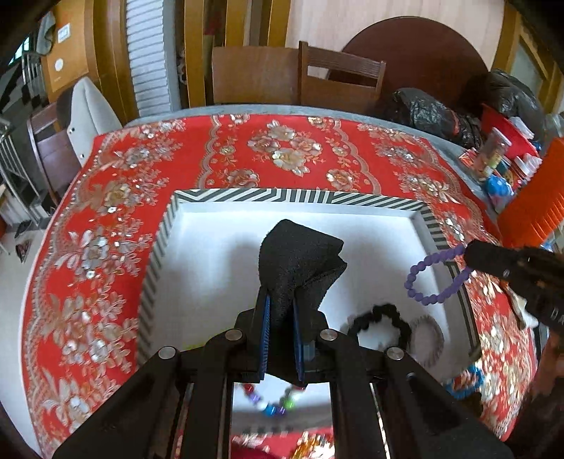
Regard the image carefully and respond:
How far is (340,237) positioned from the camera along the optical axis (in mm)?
249

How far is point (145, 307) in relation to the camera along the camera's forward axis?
0.148 metres

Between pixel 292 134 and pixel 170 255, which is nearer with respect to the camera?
pixel 170 255

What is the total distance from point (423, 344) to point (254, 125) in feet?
1.494

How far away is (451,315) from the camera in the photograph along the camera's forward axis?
0.195m

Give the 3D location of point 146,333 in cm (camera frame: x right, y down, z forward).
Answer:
(-11.3, 8.0, 14.1)

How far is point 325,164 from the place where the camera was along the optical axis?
13.39 inches

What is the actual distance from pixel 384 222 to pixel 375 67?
0.844m

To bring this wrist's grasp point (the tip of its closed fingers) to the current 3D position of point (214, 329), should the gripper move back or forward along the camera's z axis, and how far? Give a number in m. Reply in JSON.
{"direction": "forward", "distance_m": 0.044}

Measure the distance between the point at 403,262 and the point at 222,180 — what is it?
26.4 cm

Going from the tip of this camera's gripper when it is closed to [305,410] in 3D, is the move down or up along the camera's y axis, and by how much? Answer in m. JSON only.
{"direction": "down", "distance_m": 0.111}

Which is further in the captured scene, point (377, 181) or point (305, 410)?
point (377, 181)

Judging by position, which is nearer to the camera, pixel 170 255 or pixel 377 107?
pixel 170 255

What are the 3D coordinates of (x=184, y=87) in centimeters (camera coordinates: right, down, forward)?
(-51.3, -77.9, 84.7)

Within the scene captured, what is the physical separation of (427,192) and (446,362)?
0.300m

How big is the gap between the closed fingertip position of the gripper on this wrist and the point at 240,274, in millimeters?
89

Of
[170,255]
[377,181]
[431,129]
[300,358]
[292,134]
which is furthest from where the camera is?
[431,129]

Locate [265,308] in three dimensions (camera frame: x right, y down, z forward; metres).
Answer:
(-0.008, 0.034, 0.101)

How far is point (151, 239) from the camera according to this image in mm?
224

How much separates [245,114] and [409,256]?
399 mm

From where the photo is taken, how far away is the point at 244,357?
0.072 m

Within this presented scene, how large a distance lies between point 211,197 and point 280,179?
0.365 ft

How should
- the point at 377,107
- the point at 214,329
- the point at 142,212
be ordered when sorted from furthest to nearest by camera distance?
the point at 377,107
the point at 142,212
the point at 214,329

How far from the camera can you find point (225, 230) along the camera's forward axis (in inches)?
9.35

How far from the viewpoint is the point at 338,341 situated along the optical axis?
0.241 feet

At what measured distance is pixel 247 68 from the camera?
67.7 centimetres

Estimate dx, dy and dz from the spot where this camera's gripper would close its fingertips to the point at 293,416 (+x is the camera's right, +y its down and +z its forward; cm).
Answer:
(0.9, 11.3, 0.4)
